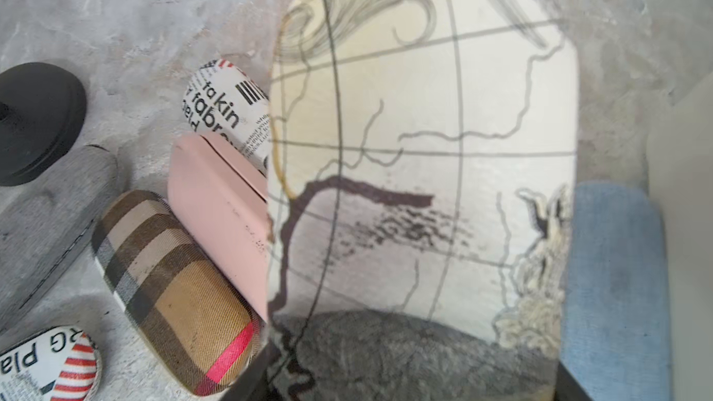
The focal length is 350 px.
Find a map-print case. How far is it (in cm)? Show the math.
Position in the image: (420, 146)
Edge pixels: (268, 186), (570, 204)
Apparent size = sqrt((570 - 268)^2 + (204 - 186)^2) = 303 px
True size: about 5.8 cm
Depth = focal length * true size / apparent size = 350 * 5.8 / 303 = 6.7 cm
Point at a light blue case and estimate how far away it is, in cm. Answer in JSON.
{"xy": [613, 280], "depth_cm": 20.8}
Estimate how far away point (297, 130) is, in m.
0.066
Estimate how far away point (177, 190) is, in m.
0.258
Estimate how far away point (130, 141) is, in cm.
32.5
